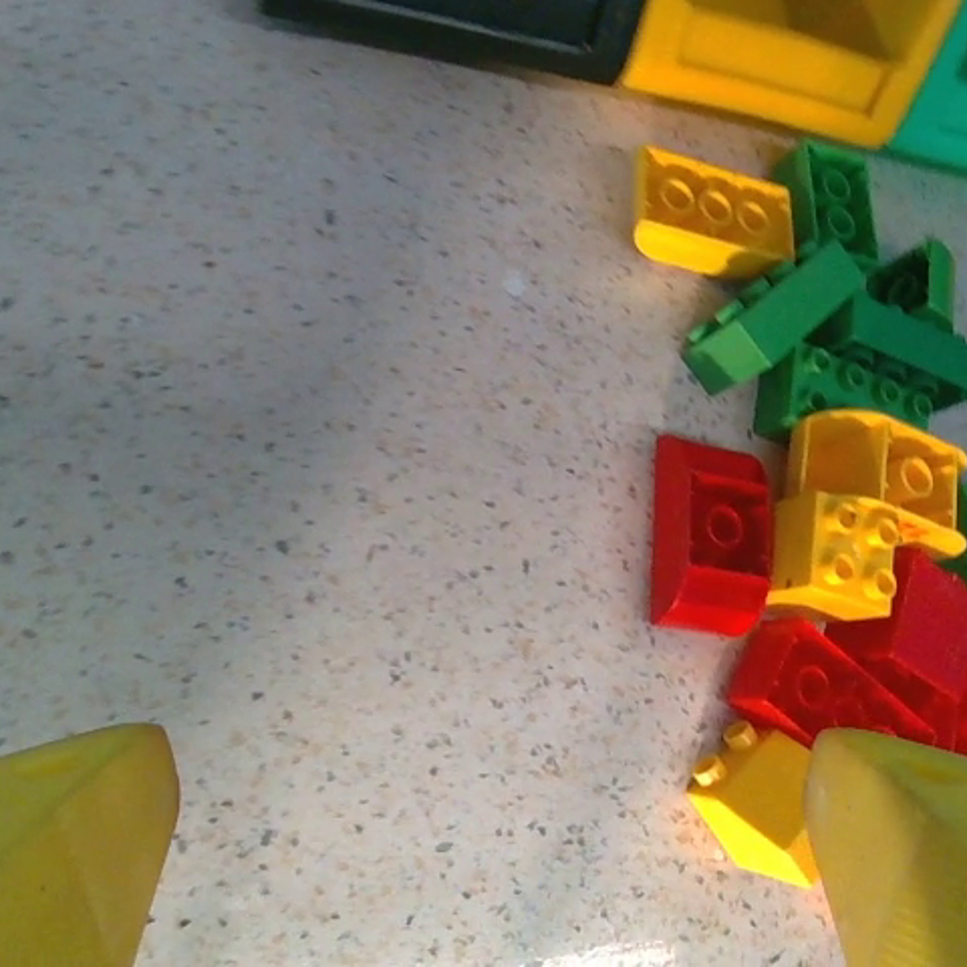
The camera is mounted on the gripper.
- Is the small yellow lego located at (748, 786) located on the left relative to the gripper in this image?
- no
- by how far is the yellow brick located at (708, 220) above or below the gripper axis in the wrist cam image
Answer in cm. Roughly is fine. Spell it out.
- up: three centimetres
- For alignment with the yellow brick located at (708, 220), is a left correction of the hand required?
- no
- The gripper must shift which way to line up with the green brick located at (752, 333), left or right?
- right
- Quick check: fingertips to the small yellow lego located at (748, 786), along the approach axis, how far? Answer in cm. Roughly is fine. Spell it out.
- ten centimetres
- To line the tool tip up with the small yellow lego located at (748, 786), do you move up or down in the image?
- down
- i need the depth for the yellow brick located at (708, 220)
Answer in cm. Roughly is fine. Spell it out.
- twenty-seven centimetres
